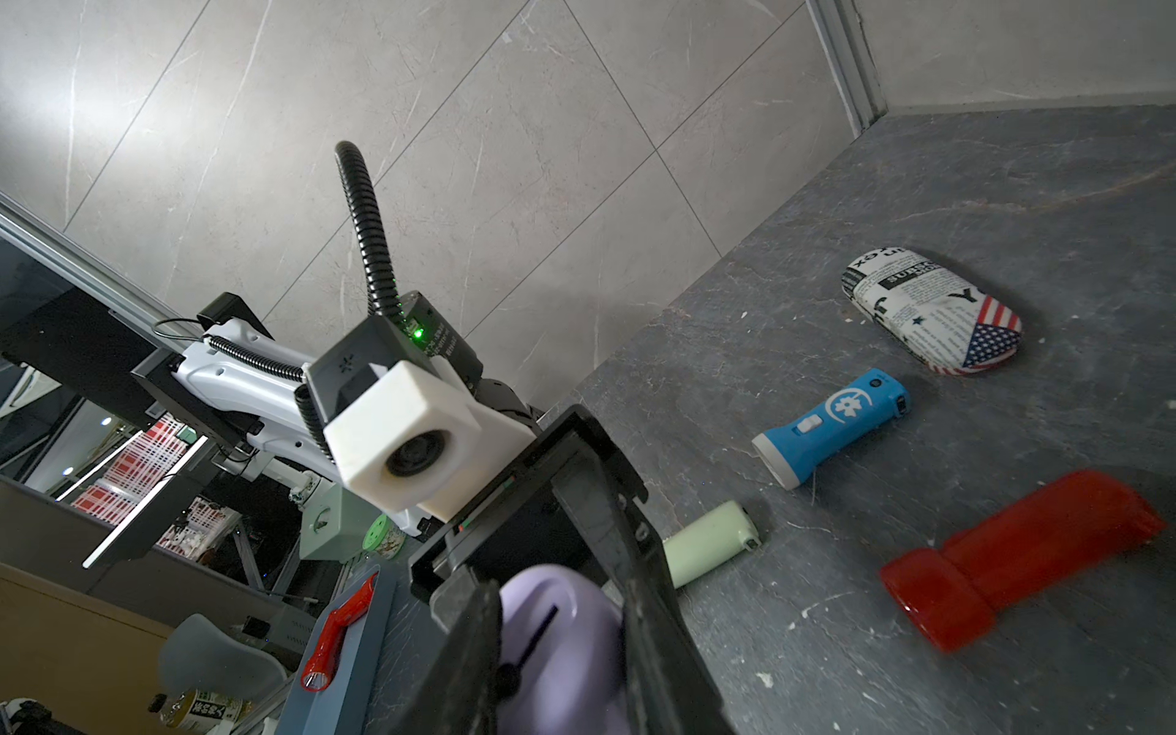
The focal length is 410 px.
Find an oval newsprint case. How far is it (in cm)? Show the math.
Position in the image: (933, 311)
Edges: (850, 262), (1006, 360)
Apparent size = sqrt((1006 - 850)^2 + (360 - 262)^2) = 184 px
Physical size ≈ 15.1 cm
Depth = focal length * physical size / apparent size = 410 * 15.1 / 184 = 33.6 cm
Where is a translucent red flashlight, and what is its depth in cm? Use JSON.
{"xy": [1018, 552], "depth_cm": 22.0}
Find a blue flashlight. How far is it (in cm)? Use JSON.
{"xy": [835, 425], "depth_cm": 33.1}
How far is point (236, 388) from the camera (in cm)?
31.8
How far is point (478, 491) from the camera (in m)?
0.18
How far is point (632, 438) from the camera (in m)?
0.54
